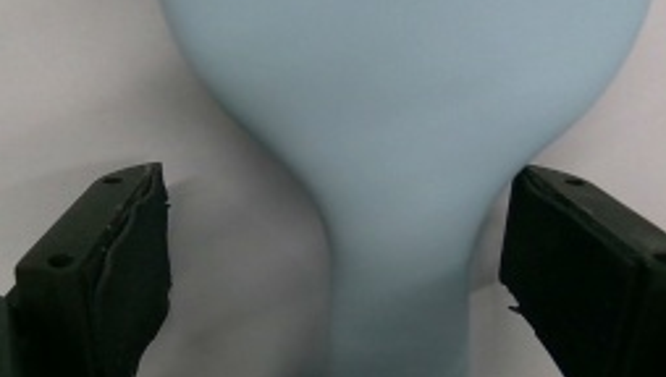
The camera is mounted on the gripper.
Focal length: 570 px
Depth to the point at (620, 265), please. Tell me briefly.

The distance from the camera to the point at (620, 265) is 6.8 centimeters.

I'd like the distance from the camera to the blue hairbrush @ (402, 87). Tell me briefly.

Measured from the camera, the blue hairbrush @ (402, 87) is 7.3 centimeters away.

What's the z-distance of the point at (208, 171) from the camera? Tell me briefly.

The point at (208, 171) lies at roughly 10.8 centimeters from the camera.

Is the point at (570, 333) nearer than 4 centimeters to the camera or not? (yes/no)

no

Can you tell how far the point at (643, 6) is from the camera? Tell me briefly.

Seen from the camera, the point at (643, 6) lies at a depth of 7.6 centimeters.

